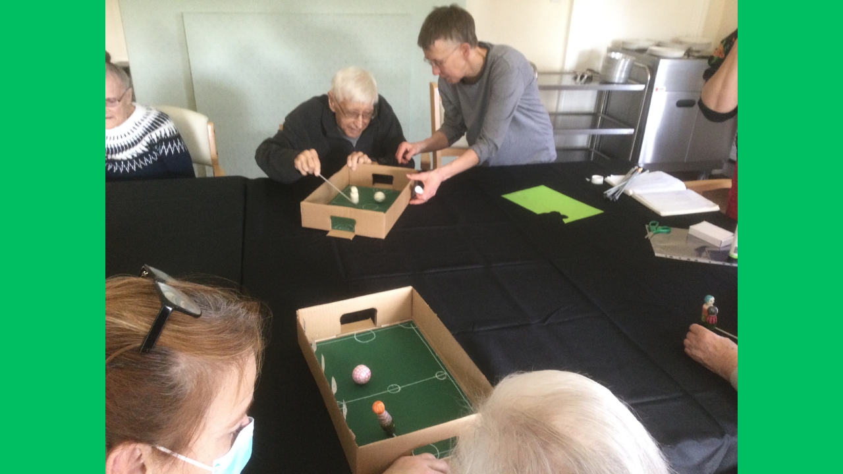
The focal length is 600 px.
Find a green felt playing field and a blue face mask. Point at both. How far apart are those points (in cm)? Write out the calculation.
Green felt playing field: pixel (392, 381), depth ≈ 102.0 cm
Blue face mask: pixel (229, 457), depth ≈ 80.3 cm
Gap across the image ≈ 21.5 cm
Depth gap = 102.0 − 80.3 = 21.7 cm
Straight-line distance = √(gap across the image² + depth gap²) = √(21.5² + 21.7²) = 30.5 cm
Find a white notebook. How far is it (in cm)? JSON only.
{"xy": [665, 194], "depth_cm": 172.5}
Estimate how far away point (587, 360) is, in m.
1.04
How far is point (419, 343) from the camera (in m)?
1.12
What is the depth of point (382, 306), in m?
1.14
